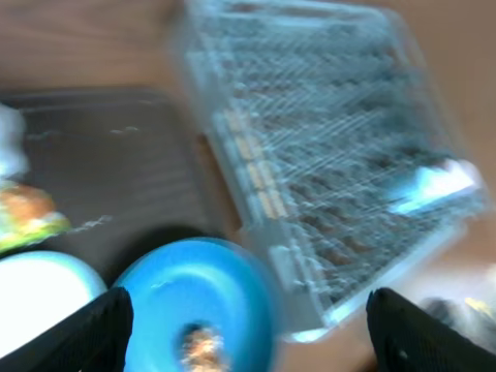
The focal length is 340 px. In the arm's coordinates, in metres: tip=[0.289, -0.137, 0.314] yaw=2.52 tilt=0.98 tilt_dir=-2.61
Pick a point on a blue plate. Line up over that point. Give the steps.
Blue plate: pixel (195, 284)
Where the gripper would land: (92, 320)
Error right in the picture ≈ 0.110 m
Error up in the picture ≈ 0.044 m
Picture right, in the arm's axes = (cos(yaw), sin(yaw)) = (cos(2.52), sin(2.52)) = (-0.813, 0.582)
Picture up, in the arm's axes = (-sin(yaw), cos(yaw)) = (-0.582, -0.813)
Move = error right × picture right + error up × picture up = 0.110 × (-0.813, 0.582) + 0.044 × (-0.582, -0.813) = (-0.115, 0.028) m
New position = tip + move = (0.289, -0.137) + (-0.115, 0.028) = (0.174, -0.109) m
Length of the move = √((-0.115)² + 0.028²) = 0.118 m
Already lined up (within 0.02 m)? 0.118 ≥ 0.02, so no
